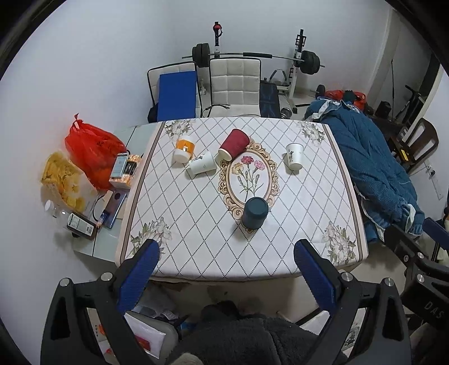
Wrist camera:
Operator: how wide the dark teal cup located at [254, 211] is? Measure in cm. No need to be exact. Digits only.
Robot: 6
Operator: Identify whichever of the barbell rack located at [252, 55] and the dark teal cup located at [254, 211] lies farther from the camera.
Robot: barbell rack
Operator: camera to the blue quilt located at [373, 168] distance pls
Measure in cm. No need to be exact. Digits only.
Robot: 99
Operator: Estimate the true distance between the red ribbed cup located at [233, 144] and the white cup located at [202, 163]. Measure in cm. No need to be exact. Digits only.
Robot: 14
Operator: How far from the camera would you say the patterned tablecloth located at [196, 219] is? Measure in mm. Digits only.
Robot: 541
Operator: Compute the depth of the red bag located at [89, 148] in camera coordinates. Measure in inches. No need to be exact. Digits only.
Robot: 20
